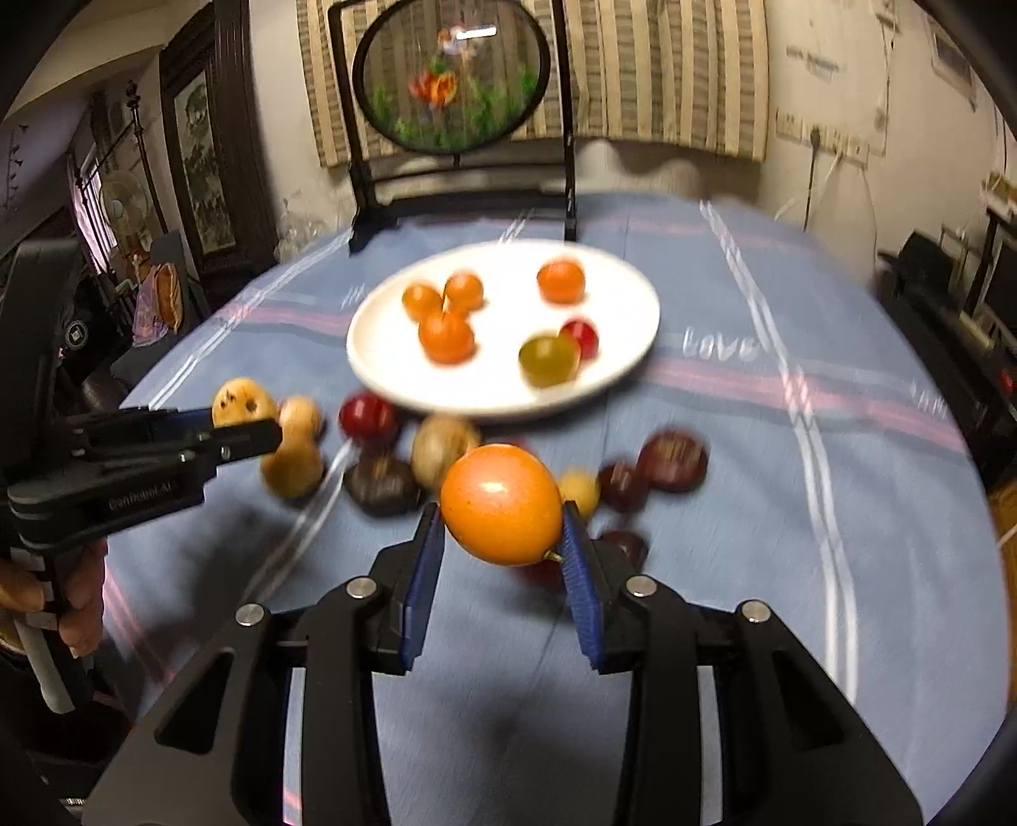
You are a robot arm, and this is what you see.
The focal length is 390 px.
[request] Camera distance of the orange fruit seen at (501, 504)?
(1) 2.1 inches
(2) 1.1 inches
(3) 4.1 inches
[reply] (3) 4.1 inches
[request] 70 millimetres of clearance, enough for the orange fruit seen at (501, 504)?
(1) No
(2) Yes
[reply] (2) Yes
